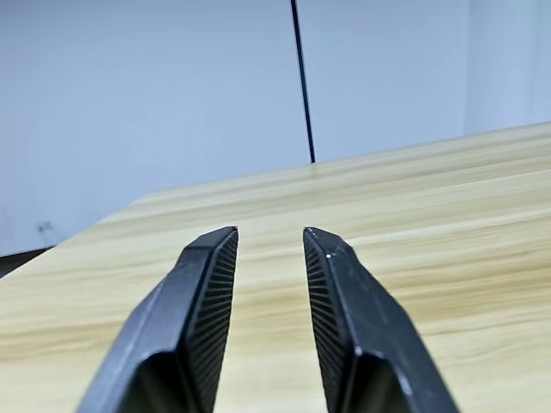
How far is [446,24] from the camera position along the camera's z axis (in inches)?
33.71

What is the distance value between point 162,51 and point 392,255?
3.364 ft

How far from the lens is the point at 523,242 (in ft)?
0.809

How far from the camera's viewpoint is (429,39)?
0.869m

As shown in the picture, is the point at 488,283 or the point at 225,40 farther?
the point at 225,40

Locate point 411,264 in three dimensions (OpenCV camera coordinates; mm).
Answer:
(128, 42, 249)

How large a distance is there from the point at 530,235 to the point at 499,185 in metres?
0.170

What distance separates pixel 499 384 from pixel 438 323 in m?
0.047

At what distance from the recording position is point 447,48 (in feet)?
2.850

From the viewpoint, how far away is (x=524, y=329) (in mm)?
163

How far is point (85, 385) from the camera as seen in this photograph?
0.187 m

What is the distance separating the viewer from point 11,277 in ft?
1.310

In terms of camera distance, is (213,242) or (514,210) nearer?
(213,242)

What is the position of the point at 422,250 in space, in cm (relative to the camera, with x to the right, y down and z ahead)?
(14.8, 3.1, 26.7)

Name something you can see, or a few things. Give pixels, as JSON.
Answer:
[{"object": "pale wall", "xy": [130, 103]}]

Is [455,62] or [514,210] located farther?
[455,62]

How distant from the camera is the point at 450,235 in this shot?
0.284 meters

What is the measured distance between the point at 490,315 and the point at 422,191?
11.42 inches
